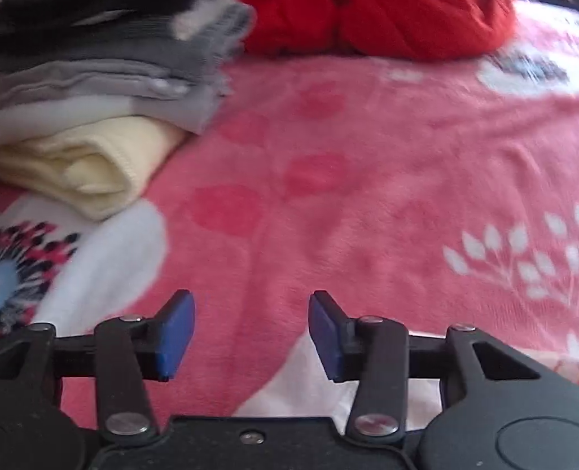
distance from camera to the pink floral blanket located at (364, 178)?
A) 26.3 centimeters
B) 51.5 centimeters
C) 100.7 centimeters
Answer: A
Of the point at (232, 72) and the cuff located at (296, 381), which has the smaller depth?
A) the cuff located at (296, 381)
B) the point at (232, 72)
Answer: A
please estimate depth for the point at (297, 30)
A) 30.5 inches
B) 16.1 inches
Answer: B
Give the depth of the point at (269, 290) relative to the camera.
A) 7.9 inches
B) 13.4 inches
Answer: A
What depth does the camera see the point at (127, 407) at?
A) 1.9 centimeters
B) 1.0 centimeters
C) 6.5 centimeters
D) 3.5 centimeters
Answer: C
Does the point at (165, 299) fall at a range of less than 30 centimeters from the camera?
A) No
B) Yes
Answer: B
